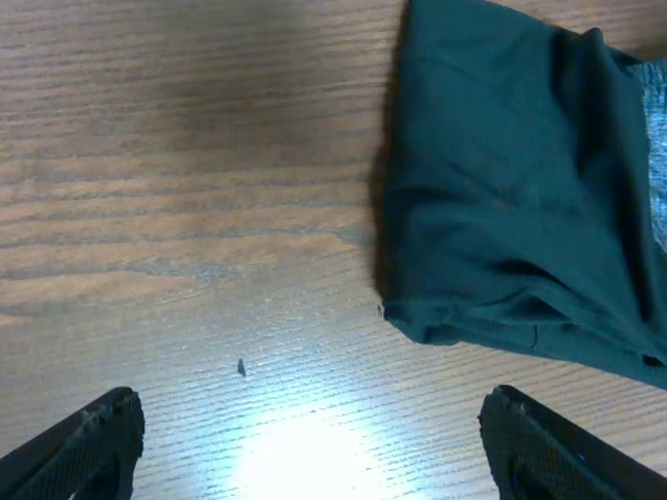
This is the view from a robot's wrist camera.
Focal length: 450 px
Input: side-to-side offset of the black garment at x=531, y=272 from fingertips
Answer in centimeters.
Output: Estimate: 11.3cm to the right.
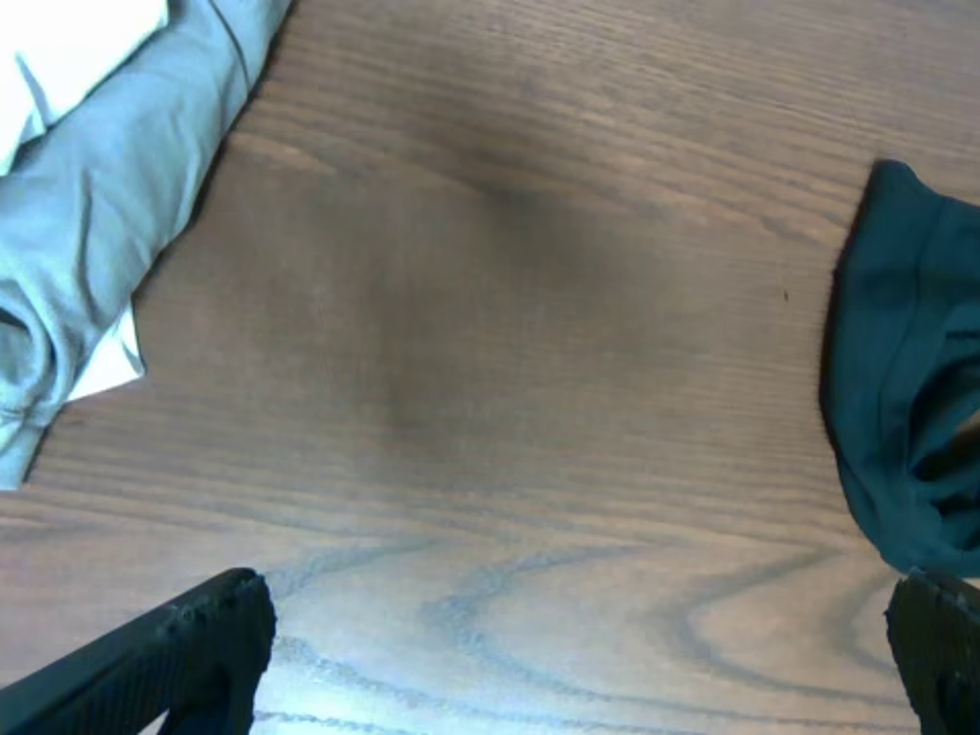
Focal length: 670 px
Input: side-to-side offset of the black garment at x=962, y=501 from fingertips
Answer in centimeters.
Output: Estimate: 22.1cm to the right.
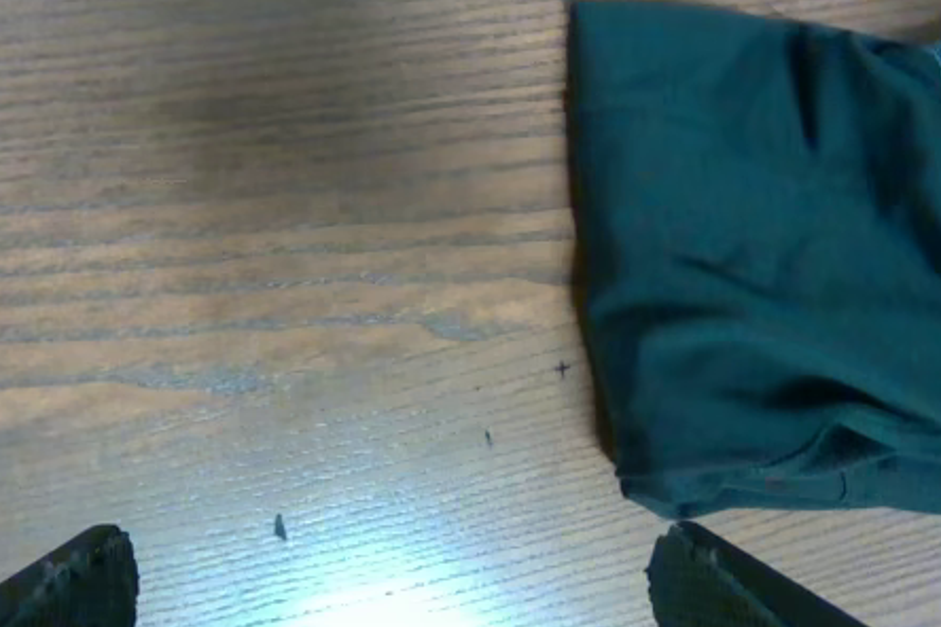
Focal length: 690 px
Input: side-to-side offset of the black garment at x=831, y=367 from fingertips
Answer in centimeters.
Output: Estimate: 16.2cm to the right.
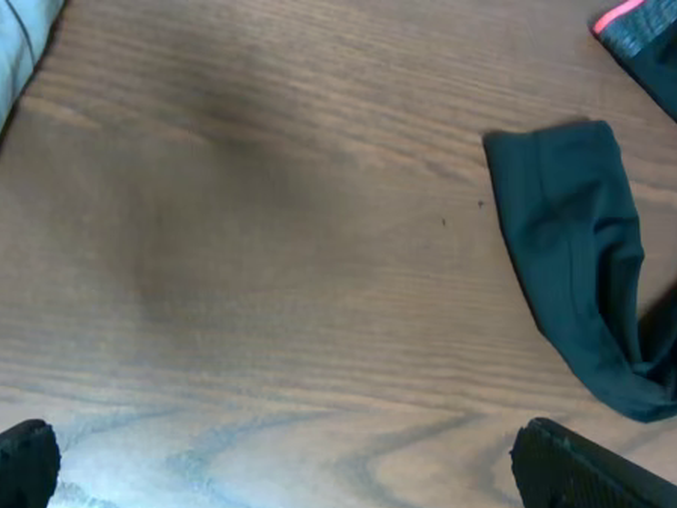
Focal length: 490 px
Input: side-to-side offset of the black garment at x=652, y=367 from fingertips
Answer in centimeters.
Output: Estimate: 27.7cm to the right.
